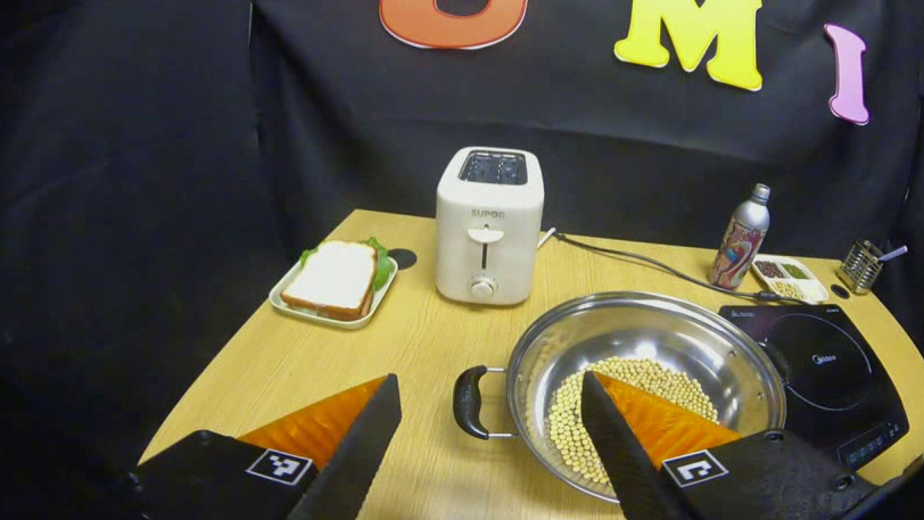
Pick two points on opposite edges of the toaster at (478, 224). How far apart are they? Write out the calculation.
True size ≈ 11.1 cm
Endpoints: (437, 222), (540, 229)
Size in pixels = √((540 − 437)² + (229 − 222)²) = 103 px
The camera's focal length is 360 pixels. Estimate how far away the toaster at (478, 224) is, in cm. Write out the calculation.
Distance from the camera = focal length × true size / size in pixels = 360 × 11.1 / 103 = 38.8 cm
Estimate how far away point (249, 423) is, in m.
0.22
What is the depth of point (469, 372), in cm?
25.8
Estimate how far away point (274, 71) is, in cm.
53.8
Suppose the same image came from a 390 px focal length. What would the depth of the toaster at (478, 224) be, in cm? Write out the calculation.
Distance from the camera = focal length × true size / size in pixels = 390 × 11.1 / 103 = 42.0 cm
